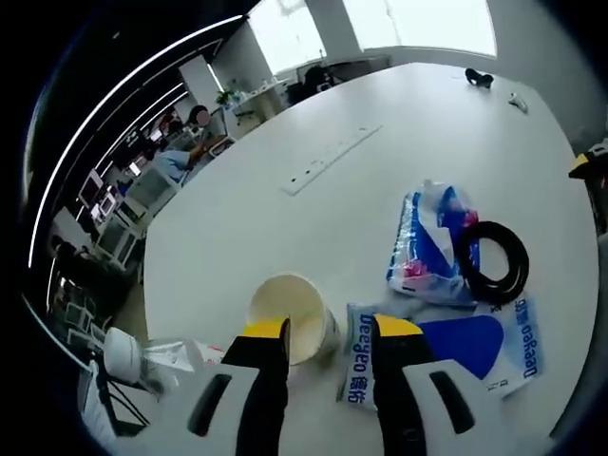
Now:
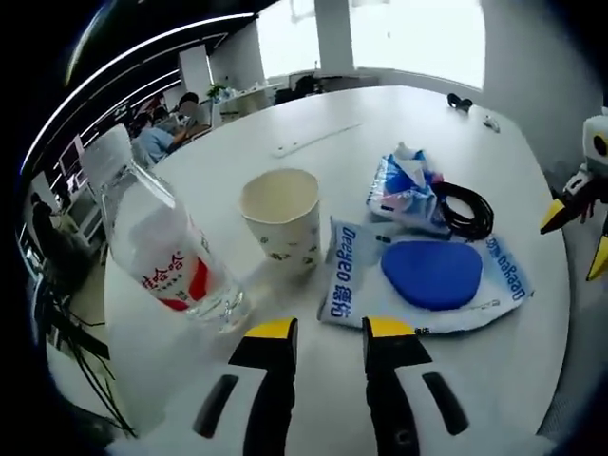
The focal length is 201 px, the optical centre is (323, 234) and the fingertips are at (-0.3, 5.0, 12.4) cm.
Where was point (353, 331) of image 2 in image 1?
[366, 414]
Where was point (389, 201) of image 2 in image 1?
[411, 281]
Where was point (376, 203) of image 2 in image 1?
[397, 284]
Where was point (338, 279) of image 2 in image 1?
[355, 371]
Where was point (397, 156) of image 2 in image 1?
[423, 204]
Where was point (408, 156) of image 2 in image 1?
[435, 198]
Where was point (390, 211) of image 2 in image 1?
[412, 291]
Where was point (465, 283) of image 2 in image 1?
[482, 361]
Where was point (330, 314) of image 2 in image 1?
[346, 401]
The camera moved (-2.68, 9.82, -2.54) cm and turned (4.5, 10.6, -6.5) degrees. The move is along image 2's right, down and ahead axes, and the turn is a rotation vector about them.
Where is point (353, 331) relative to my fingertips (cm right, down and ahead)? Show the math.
Same point in image 1: (366, 414)
Lens distortion: too large to triangulate
Estimated depth ≈ 15.0 cm
Right of the camera ≈ 2.4 cm
Down from the camera ≈ 8.0 cm
Offset = (right, down, depth) - fingertips = (2.4, 8.0, 15.0) - (-0.3, 5.0, 12.4) = (2.7, 3.0, 2.6) cm
Would closing now pinch that exact spot? no
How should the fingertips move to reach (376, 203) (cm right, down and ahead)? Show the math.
Same point in image 1: (397, 284)
Lens distortion: small
Corrected for the turn = (397, 284) rotated by (-4.5, -10.6, 6.5) degrees = (352, 304)
Disparity in y = 304 - 203 = 101 px
Pixels from centre = 304 - 234 = 70 px
Depth = (focal length * move down - pixels from centre * move ahead) / disparity = (201 * 9.82 - 70 * (-2.54)) / 101 = (1973.82 - (-177.8)) / 101 = 2151.62 / 101 = 21.3 cm
Right of the camera ≈ 5.8 cm
Down from the camera ≈ -3.3 cm
Offset = (right, down, depth) - fingertips = (5.8, -3.3, 21.3) - (-0.3, 5.0, 12.4) = (6.1, -8.3, 8.9) cm
Would closing now pinch that exact spot? no
